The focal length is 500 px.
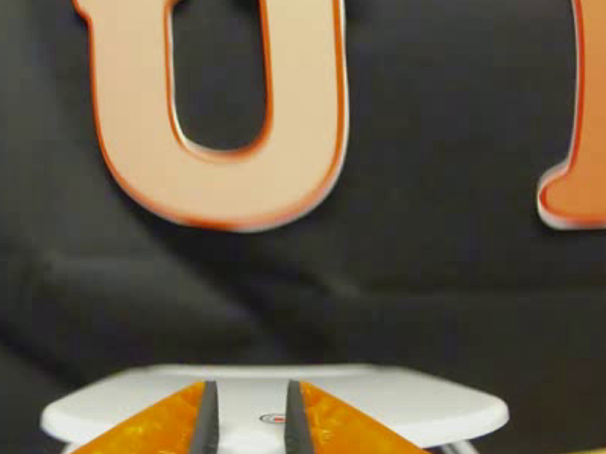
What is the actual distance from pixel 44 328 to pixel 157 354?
0.503 feet

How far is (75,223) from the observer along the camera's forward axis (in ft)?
1.733

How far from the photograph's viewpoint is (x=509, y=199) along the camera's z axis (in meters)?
0.416

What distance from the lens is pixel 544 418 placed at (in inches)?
18.61

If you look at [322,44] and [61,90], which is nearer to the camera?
[322,44]

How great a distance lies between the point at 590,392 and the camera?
17.93 inches

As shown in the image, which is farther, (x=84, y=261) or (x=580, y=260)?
(x=84, y=261)

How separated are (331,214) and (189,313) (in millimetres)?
215

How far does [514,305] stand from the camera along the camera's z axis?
17.35 inches

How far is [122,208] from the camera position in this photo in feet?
1.725

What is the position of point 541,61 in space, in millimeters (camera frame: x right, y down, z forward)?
(220, -159, 377)

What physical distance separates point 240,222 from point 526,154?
0.946 feet

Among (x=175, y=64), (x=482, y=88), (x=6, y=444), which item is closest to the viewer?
(x=482, y=88)

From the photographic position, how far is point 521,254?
426 mm

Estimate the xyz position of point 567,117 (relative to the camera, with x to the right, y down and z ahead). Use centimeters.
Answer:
(24.3, -10.2, 38.5)

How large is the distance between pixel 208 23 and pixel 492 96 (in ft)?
0.965

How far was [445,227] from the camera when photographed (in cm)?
43.8

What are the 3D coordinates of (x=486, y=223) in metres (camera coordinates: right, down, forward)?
(0.170, 0.001, 0.427)

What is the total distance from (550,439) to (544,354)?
15.5 centimetres

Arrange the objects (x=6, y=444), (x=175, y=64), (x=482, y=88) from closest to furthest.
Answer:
(x=482, y=88) → (x=175, y=64) → (x=6, y=444)

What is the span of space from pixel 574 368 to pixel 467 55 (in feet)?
1.256

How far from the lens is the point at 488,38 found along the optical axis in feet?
1.259
